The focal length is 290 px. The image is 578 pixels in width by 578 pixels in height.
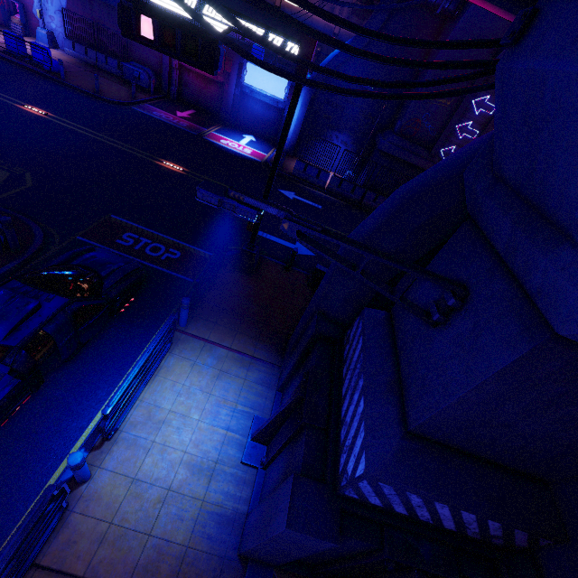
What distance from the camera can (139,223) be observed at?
37.4 feet

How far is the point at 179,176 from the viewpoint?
595 inches

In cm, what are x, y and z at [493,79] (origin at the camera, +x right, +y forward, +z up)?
(1132, 1600, 1162)

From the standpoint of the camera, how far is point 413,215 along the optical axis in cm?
490

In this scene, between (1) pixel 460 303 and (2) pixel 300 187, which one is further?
(2) pixel 300 187

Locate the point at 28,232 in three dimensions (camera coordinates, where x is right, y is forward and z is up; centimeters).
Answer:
(-815, 904, 177)

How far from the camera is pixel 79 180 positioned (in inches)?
477

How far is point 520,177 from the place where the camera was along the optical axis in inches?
104

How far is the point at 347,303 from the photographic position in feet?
20.2

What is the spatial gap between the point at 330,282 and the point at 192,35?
6.86m

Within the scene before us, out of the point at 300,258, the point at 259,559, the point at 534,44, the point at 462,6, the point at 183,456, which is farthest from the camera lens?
the point at 462,6

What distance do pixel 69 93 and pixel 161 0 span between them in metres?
16.3

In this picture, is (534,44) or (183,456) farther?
(183,456)

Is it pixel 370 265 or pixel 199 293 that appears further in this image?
pixel 199 293

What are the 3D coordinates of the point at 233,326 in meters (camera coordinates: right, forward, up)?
(-1.74, 9.05, -1.17)

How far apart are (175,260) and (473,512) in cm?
1024

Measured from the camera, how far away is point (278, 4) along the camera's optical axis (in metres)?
22.9

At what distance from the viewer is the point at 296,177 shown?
20.0 meters

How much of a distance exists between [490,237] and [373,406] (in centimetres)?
256

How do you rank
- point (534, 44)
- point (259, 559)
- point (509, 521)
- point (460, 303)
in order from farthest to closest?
point (259, 559), point (509, 521), point (460, 303), point (534, 44)

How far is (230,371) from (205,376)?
2.24 feet

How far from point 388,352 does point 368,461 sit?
1.56m

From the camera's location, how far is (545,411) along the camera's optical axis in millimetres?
2775
